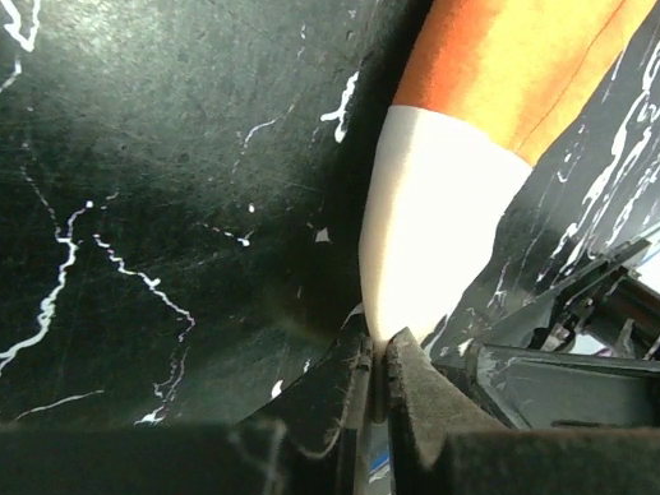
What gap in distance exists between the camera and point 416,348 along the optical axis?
113 mm

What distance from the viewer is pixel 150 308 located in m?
0.117

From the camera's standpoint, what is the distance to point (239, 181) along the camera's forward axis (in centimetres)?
11.4

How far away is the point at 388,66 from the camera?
4.93 inches

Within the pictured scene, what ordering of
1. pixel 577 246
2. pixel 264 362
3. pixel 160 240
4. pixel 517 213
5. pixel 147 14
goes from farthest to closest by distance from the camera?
pixel 577 246 → pixel 517 213 → pixel 264 362 → pixel 160 240 → pixel 147 14

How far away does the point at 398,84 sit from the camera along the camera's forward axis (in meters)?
0.127

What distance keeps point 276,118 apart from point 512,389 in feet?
0.374

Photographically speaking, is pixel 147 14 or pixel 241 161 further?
pixel 241 161

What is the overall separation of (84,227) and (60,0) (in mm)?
36

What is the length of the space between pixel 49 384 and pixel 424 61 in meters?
0.101

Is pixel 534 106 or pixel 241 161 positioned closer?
pixel 241 161

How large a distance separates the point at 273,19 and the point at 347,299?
9.3 centimetres

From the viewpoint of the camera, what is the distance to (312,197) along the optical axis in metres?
0.133

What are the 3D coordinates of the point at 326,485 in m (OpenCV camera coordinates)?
(0.000, 0.020, 0.047)

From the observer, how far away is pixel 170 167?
102 mm

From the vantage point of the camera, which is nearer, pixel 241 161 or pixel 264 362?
pixel 241 161

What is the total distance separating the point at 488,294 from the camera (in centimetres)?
26.2

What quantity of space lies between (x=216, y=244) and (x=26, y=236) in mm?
37

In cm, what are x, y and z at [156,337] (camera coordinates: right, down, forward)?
(-3.7, 1.9, 12.3)

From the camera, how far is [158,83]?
0.091 metres

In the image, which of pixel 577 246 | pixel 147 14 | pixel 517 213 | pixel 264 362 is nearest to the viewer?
pixel 147 14

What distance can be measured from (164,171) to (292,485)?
2.81 inches

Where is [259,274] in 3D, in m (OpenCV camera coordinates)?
(-0.017, 0.007, 0.135)
